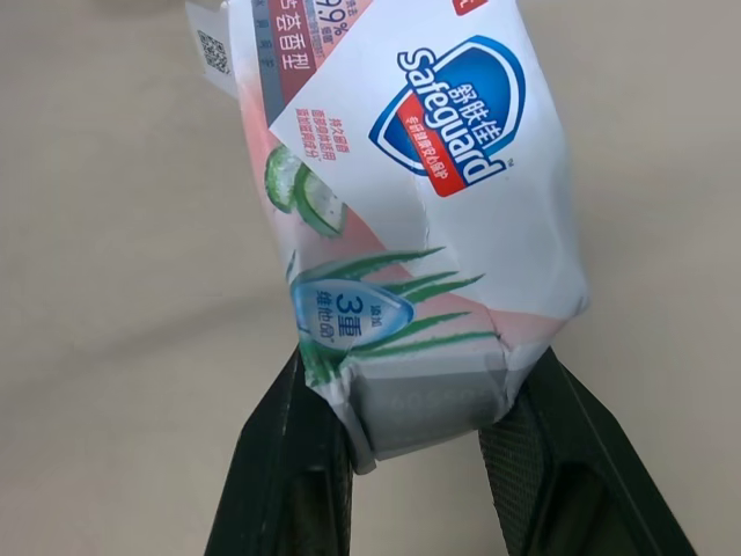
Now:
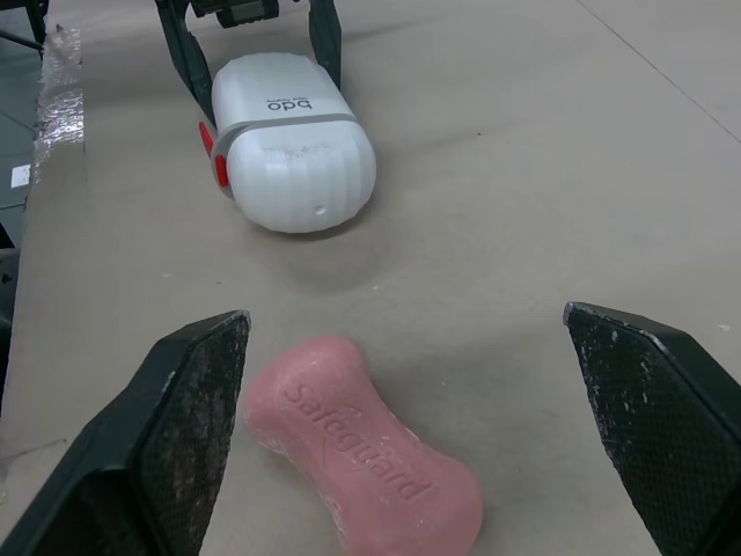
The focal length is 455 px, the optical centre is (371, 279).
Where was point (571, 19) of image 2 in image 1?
out of view
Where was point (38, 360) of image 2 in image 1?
out of view
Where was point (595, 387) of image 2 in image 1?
on the gripper
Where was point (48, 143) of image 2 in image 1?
out of view
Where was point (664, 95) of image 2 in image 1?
out of view
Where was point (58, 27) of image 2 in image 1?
out of view
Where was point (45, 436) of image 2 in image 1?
out of view
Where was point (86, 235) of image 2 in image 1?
out of view
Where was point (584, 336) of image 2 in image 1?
on the gripper
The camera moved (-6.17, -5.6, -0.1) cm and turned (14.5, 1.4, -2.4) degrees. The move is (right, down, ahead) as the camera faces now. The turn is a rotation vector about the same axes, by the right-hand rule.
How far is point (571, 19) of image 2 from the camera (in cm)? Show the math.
Match in image 1: out of view, so can't triangulate
Depth ≈ 33.0 cm
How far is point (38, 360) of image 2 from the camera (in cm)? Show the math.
Match in image 1: out of view, so can't triangulate
Depth ≈ 18.0 cm
